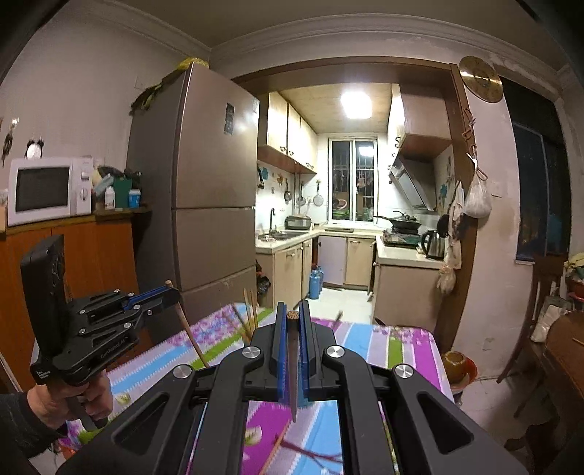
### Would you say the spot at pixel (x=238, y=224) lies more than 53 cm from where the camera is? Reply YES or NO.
YES.

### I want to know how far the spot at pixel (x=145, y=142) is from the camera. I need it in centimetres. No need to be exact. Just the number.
89

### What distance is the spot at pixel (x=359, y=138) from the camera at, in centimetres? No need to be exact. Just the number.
310

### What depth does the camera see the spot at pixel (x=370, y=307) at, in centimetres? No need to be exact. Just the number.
245

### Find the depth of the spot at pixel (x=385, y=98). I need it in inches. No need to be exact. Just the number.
72

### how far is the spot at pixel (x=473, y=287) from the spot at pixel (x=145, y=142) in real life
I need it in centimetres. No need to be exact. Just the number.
198

